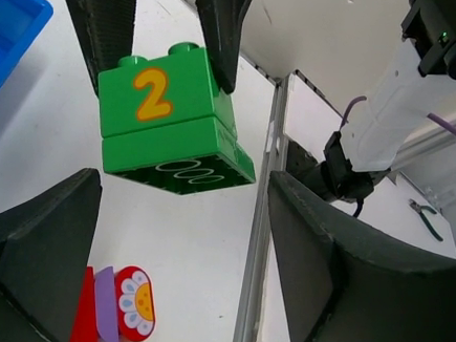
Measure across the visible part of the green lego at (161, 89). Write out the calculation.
Physical size ~ 3.3 cm
Opposite edges: (100, 90), (220, 89)
Size in pixels = sqrt((220 - 100)**2 + (90 - 89)**2) = 120 px
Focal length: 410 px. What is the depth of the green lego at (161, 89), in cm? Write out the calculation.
Depth = focal length * physical size / size in pixels = 410 * 3.3 / 120 = 11.3 cm
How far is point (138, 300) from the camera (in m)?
0.36
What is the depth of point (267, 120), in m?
0.72
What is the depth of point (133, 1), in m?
0.16
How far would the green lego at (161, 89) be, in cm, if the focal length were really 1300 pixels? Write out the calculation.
Depth = focal length * physical size / size in pixels = 1300 * 3.3 / 120 = 35.8 cm
